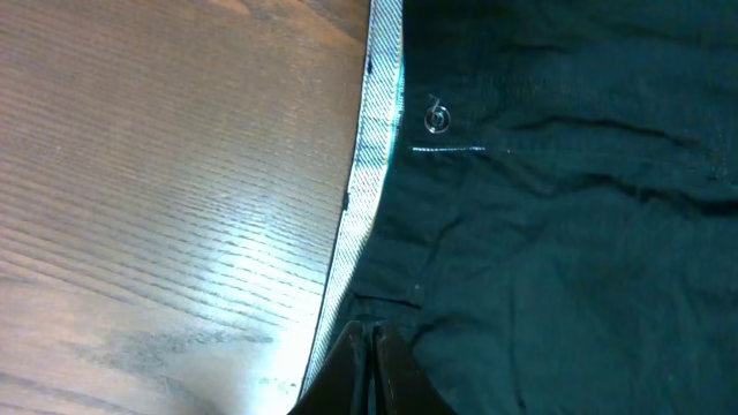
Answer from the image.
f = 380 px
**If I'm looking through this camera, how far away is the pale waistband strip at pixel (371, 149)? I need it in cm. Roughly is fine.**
22 cm

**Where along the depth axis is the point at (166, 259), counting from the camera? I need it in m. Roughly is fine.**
0.22 m

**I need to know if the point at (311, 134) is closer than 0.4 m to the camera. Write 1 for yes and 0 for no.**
1

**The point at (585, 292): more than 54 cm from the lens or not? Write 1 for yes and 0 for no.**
0

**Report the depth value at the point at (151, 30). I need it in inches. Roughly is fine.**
8 in

